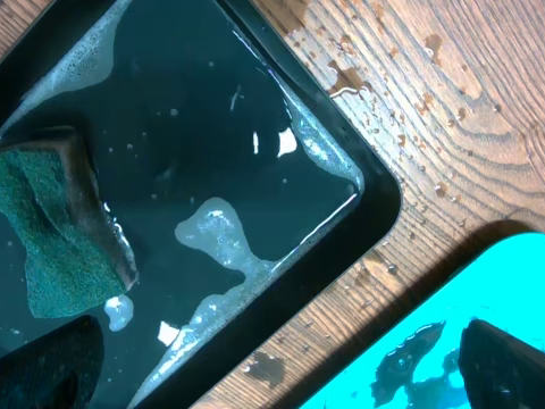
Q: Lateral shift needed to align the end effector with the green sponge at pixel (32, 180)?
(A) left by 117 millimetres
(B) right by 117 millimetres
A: A
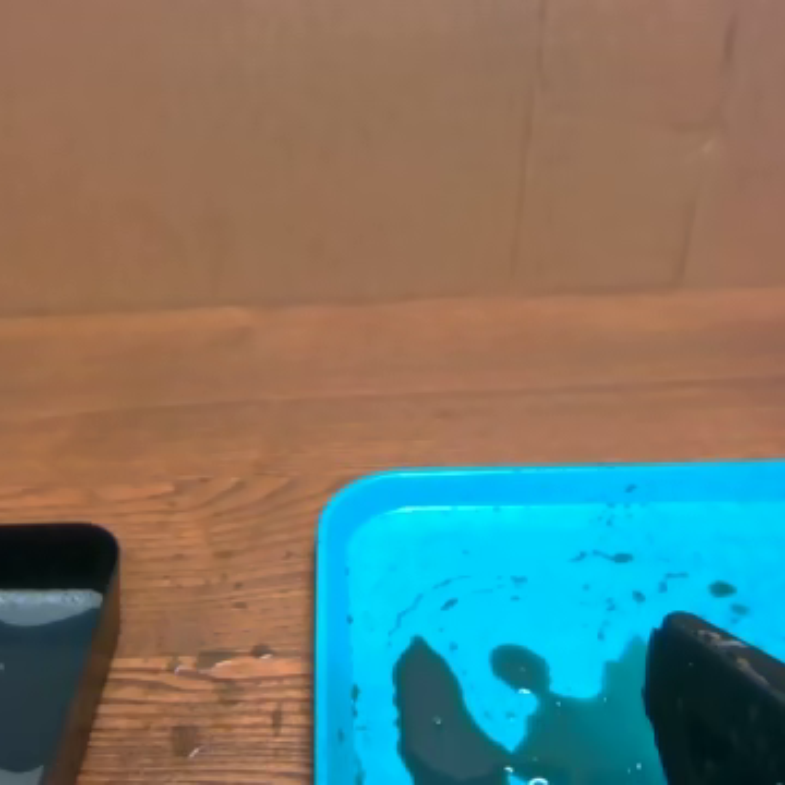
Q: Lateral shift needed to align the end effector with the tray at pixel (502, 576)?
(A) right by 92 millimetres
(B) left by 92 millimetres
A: A
